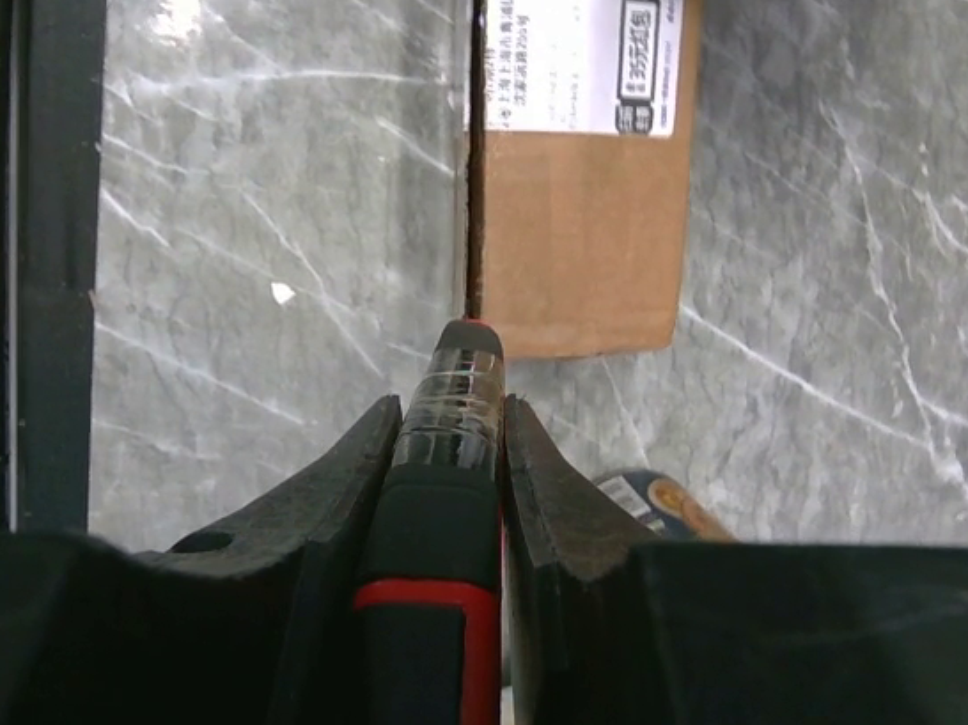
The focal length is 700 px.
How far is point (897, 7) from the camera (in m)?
0.31
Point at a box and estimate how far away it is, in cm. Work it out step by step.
Location: (578, 210)
Edge pixels: (486, 130), (690, 141)
Apparent size = √((690 − 486)² + (141 − 130)²) = 204 px
Actual size ≈ 6.7 cm
Depth = focal length × actual size / apparent size = 700 × 6.7 / 204 = 23.0 cm
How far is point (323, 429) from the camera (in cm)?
30.7
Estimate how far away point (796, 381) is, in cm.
34.6
